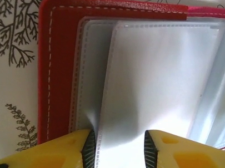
how much to nudge the hand left or right for the red cover at pixel (56, 66)
Use inches.
=> Left 0.9 inches
Which way, up or down in its own camera frame, should the end effector shift to point directly at the red cover at pixel (56, 66)?
=> Up
